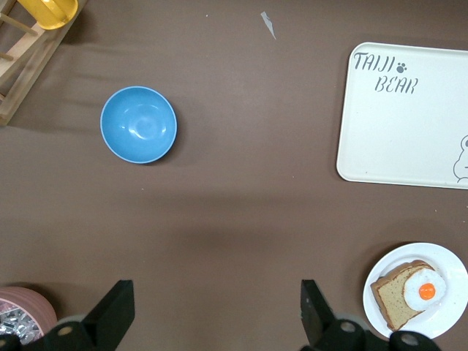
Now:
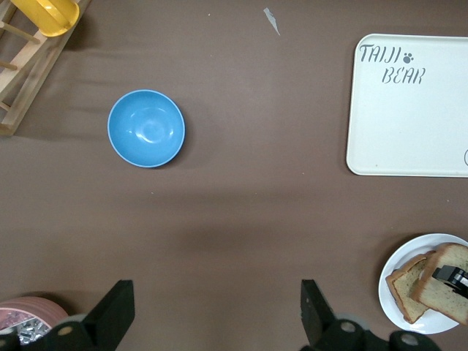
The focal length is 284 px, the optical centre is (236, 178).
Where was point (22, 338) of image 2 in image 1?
[5, 328]
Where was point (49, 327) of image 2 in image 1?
[33, 319]
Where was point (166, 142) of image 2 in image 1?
[158, 139]
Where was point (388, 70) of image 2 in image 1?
[381, 79]
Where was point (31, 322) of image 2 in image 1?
[15, 312]
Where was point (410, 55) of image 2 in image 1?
[404, 65]
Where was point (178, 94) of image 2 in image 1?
[173, 93]
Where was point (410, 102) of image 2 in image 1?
[402, 111]
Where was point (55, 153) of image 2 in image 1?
[47, 145]
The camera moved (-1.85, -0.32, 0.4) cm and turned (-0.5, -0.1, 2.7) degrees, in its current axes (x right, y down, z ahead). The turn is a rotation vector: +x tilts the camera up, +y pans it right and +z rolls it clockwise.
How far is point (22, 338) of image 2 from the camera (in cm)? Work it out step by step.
Same point in image 1: (5, 328)
Lens distortion: small
With the camera's turn undone = (5, 328) rotated by (0.5, 0.1, -2.7) degrees = (14, 335)
Disparity in x = 14 - 22 = -8 px, too small to triangulate
Depth by eye ≈ 55.8 cm
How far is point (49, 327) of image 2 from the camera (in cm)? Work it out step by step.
Same point in image 1: (33, 319)
Lens distortion: small
With the camera's turn undone = (33, 319) rotated by (0.5, 0.1, -2.7) degrees = (41, 325)
Disparity in x = 41 - 49 = -8 px, too small to triangulate
Depth by eye ≈ 55.4 cm
